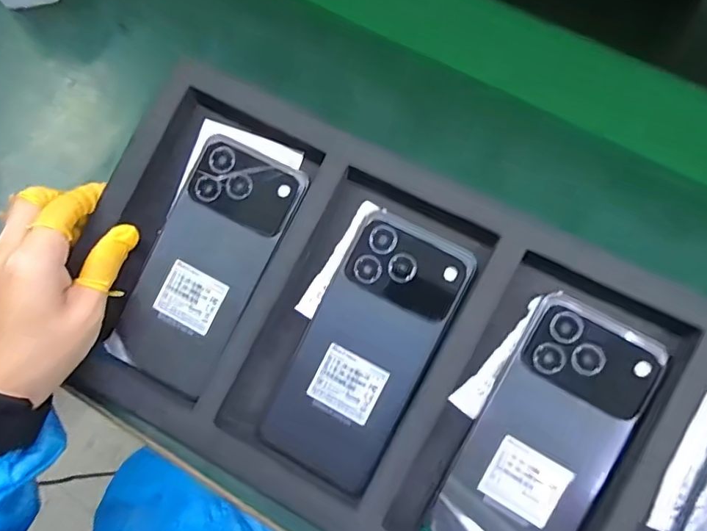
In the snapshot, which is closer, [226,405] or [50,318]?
[50,318]

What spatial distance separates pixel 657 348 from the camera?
30.2cm

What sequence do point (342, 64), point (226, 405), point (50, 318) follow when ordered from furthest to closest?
point (342, 64) → point (226, 405) → point (50, 318)

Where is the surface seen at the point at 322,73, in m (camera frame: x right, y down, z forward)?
(-0.028, -0.172, 0.447)

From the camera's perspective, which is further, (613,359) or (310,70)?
(310,70)

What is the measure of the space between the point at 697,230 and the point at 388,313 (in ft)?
0.873

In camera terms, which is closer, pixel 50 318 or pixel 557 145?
pixel 50 318

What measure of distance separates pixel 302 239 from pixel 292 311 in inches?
1.93

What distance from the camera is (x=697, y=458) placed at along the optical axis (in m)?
0.299

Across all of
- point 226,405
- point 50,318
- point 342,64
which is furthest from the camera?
point 342,64

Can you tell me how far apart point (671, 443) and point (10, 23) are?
595mm

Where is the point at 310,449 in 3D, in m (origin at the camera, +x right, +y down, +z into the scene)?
(-0.027, 0.112, 0.315)

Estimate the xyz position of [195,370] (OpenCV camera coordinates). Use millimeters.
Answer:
(-100, 66, 319)

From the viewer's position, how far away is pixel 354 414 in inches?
12.29

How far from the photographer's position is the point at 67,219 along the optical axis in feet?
0.969

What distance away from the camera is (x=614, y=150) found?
43.5 cm

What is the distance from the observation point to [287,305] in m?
0.324

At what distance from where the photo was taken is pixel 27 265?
272 mm

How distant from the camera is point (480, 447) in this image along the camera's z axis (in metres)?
0.305

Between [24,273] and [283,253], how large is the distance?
14.4 cm

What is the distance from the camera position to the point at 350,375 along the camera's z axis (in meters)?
0.314

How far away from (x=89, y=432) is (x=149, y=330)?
0.767m
